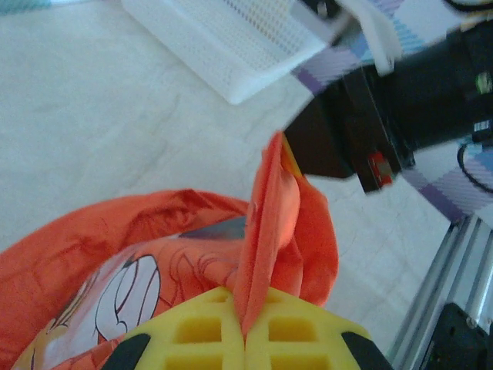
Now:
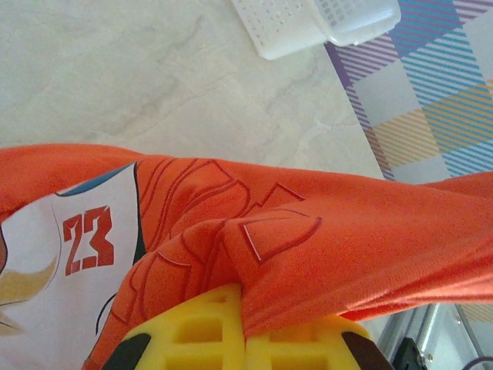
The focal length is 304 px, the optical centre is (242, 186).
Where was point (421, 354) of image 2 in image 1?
[473, 318]
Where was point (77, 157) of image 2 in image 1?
[105, 205]
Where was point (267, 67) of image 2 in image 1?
[239, 109]
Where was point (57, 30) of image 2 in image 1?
[87, 138]
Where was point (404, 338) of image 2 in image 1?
[446, 305]
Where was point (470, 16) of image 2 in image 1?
[395, 7]
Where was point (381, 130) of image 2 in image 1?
hidden
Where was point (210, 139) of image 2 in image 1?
[199, 173]
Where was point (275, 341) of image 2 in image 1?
on the gripper
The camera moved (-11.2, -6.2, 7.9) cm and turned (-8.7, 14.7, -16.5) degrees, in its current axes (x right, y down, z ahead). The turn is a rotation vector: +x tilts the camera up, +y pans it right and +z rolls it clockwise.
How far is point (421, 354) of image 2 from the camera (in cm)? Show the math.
In image 1: (473, 318)
Lens distortion: small
Corrected for the turn = (473, 318) rotated by (8.7, -14.7, 16.5) degrees = (329, 293)
Disparity in x = 329 − 421 = -92 px
Pixels from centre = 329 − 242 = 87 px
Depth = (focal length × move right − pixels from centre × move ahead) / disparity = (304 × (-11.2) − 87 × 7.9) / (-92) = (-3404.8 − 687.3) / (-92) = -4092.1 / (-92) = 44.5 cm
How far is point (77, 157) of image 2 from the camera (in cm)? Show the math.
In image 1: (105, 205)
Lens distortion: small
Corrected for the turn = (105, 205) rotated by (8.7, -14.7, 16.5) degrees = (2, 98)
Disparity in x = 2 − 77 = -75 px
Pixels from centre = 2 − 242 = -240 px
Depth = (focal length × move right − pixels from centre × move ahead) / disparity = (304 × (-11.2) − (-240) × 7.9) / (-75) = (-3404.8 − (-1896)) / (-75) = -1508.8 / (-75) = 20.1 cm
